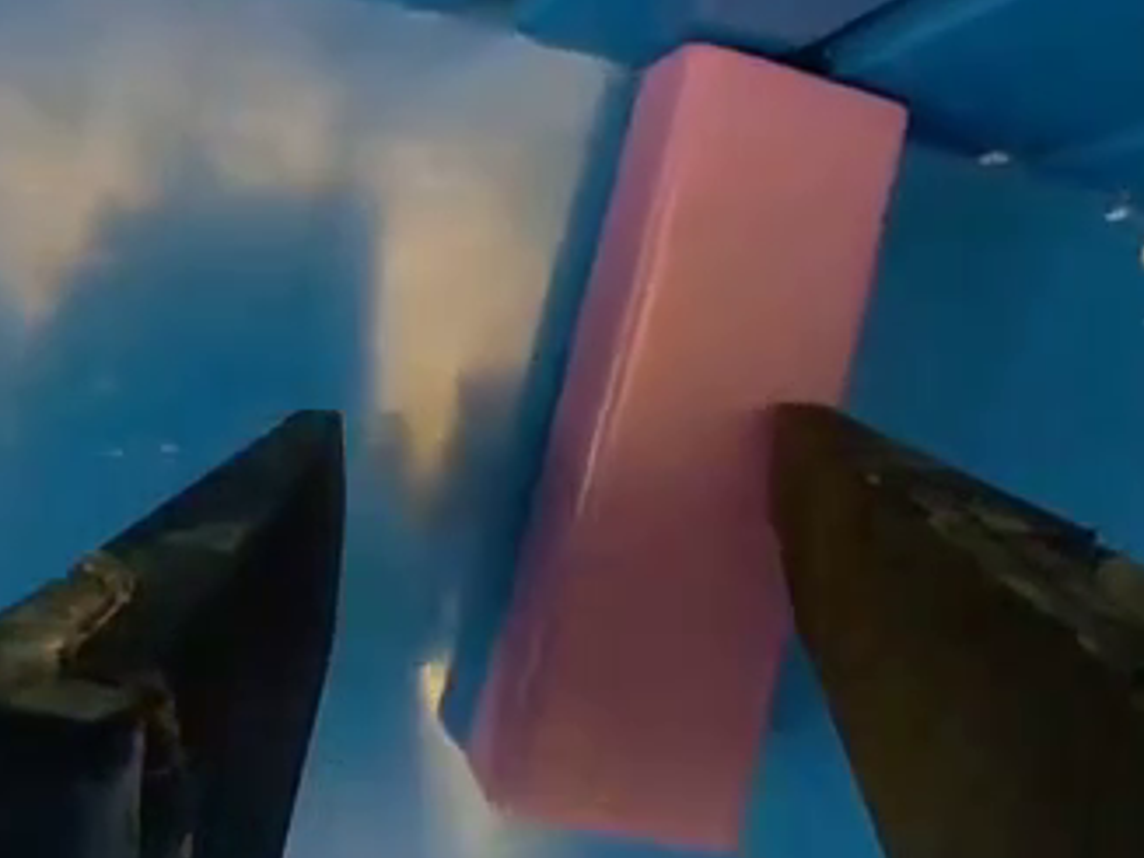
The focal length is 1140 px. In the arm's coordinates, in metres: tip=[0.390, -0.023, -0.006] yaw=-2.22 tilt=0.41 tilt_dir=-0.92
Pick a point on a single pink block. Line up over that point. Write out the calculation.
Single pink block: at (687, 432)
Going straight down, the gripper lands at: (571, 462)
Gap right in the picture ≈ 0.010 m
Gap up in the picture ≈ 0.004 m
Picture right, in the arm's axes = (cos(yaw), sin(yaw)) = (cos(-2.22), sin(-2.22)) = (-0.605, -0.797)
Picture up, in the arm's axes = (-sin(yaw), cos(yaw)) = (0.797, -0.605)
Move = gap right × picture right + gap up × picture up = 0.010 × (-0.605, -0.797) + 0.004 × (0.797, -0.605) = (-0.003, -0.010) m
Goal = tip + move = (0.390, -0.023) + (-0.003, -0.010) = (0.387, -0.033) m
Length of the move = √((-0.003)² + (-0.010)²) = 0.010 m
Lined up already (within 0.02 m)? 0.010 < 0.02, so yes
